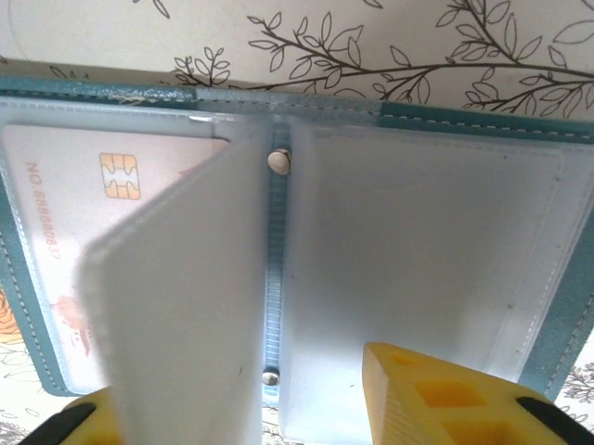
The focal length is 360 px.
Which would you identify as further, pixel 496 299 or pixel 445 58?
pixel 496 299

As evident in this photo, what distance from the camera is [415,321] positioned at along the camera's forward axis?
10.5 centimetres

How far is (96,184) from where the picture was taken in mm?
91

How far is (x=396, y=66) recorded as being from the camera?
0.266 ft

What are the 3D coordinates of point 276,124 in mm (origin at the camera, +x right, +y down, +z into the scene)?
(-6, -23, 86)

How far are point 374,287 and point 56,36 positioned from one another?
3.88 inches

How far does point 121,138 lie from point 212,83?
26 millimetres

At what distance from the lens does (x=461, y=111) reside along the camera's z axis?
0.084 m

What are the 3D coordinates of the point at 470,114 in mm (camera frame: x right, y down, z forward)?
(40, -25, 84)

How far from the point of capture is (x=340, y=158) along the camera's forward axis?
0.283 feet

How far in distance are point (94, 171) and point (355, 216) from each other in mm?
66

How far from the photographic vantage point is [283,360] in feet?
0.364

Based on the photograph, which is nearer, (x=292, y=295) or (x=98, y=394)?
(x=98, y=394)

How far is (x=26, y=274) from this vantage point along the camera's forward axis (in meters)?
0.107

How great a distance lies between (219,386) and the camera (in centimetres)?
7.2
